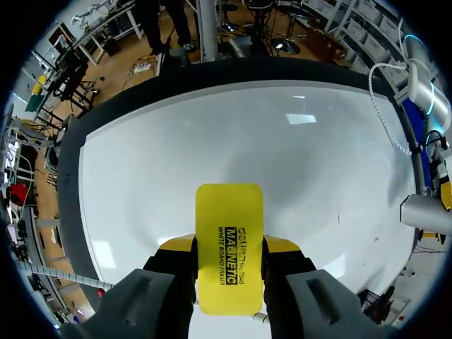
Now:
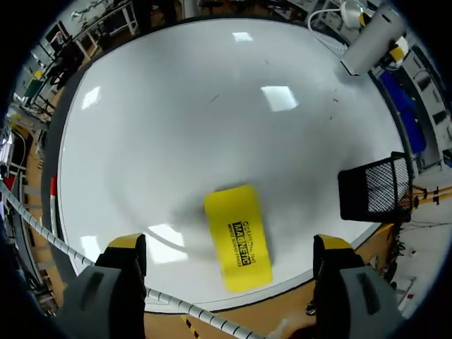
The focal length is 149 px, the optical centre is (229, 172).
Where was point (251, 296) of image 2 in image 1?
out of view
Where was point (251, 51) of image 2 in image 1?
[329, 199]
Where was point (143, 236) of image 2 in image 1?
on the gripper
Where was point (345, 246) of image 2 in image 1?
on the gripper
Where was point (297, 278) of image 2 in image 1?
out of view
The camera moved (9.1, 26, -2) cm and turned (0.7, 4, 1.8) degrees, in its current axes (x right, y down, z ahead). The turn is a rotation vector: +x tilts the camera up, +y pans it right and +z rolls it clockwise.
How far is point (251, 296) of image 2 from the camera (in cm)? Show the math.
Same point in image 1: out of view, so can't triangulate
Estimated depth ≈ 14.0 cm
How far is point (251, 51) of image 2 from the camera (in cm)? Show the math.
Same point in image 1: (329, 199)
Lens distortion: too large to triangulate
Estimated depth ≈ 20.6 cm
